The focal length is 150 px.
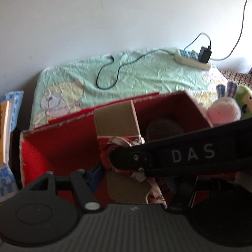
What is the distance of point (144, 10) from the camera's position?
0.421 meters

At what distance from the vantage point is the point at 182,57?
0.519 metres

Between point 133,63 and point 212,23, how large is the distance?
0.508m

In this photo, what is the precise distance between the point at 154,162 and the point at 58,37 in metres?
0.555

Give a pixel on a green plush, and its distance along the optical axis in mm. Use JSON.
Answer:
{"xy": [247, 101], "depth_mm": 250}

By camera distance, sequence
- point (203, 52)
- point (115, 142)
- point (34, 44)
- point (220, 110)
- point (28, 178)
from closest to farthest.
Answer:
point (115, 142) < point (28, 178) < point (220, 110) < point (34, 44) < point (203, 52)

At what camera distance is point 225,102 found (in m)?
0.255

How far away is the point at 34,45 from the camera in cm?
40.0

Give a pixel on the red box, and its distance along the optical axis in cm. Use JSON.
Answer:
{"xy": [63, 147], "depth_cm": 24.6}

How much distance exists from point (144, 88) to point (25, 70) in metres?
0.484

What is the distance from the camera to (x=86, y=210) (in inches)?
2.25

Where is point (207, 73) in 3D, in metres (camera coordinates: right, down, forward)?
(0.345, -0.226, 0.519)

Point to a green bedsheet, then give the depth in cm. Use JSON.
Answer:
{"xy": [140, 77], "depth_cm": 46.4}

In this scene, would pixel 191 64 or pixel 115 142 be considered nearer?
pixel 115 142

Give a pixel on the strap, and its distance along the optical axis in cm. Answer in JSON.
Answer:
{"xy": [121, 141], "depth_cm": 12.2}

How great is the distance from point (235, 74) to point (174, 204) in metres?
1.156

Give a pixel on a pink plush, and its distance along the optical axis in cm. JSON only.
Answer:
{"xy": [222, 112], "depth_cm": 25.5}

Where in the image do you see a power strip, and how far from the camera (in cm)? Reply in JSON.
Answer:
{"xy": [193, 58], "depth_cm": 52.3}

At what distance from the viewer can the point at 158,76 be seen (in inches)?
18.65

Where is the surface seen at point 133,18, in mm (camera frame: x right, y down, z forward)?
(21, -415, 447)

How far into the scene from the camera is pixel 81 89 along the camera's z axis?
423 millimetres

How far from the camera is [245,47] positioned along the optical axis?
67.6 cm

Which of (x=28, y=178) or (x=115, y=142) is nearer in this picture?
(x=115, y=142)
